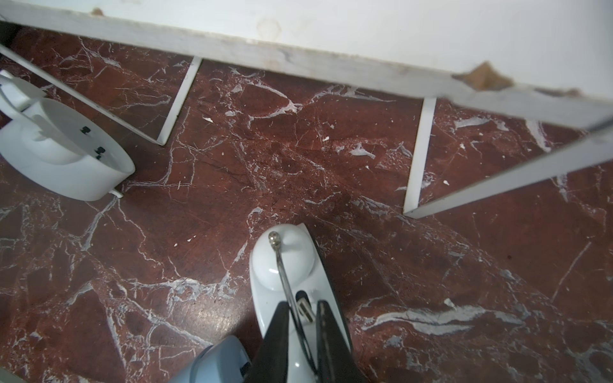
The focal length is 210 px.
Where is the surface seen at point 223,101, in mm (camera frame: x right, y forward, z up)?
(-94, 262, 98)

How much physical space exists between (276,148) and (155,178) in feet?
0.472

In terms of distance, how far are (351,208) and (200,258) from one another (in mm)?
160

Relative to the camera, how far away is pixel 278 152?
237 millimetres

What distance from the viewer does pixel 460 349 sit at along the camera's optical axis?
0.177 m

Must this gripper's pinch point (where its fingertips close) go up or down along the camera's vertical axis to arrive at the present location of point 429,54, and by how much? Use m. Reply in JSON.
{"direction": "up", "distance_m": 0.086}

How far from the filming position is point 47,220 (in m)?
0.252

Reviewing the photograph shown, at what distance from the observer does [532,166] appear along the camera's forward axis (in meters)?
0.077

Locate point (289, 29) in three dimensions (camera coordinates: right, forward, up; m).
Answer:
(-0.004, 0.068, 0.047)

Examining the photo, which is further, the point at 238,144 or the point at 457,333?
the point at 238,144

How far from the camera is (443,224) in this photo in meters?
0.200

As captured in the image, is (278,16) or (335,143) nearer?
(278,16)

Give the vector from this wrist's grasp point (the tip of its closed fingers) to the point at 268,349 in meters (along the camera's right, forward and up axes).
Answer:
(-0.011, -0.028, 0.004)

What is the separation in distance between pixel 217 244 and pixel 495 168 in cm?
28.3

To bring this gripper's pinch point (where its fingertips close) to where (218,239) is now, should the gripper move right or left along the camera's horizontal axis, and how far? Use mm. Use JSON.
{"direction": "left", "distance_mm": 87}

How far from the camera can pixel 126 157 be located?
251mm

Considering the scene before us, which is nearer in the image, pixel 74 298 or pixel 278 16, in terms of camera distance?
pixel 278 16

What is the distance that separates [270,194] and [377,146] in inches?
4.79

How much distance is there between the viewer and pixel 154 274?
0.222 metres

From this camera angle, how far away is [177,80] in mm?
278

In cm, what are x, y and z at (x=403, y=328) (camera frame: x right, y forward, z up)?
(8.8, 18.5, -11.2)

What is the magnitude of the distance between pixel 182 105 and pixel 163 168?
77mm

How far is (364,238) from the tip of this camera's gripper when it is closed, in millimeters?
126

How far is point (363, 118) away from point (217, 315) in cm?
23.8

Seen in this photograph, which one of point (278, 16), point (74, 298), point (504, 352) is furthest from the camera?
point (74, 298)

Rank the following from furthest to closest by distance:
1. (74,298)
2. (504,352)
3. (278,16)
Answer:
(74,298) → (504,352) → (278,16)

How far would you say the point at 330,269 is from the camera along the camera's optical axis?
20.3 cm
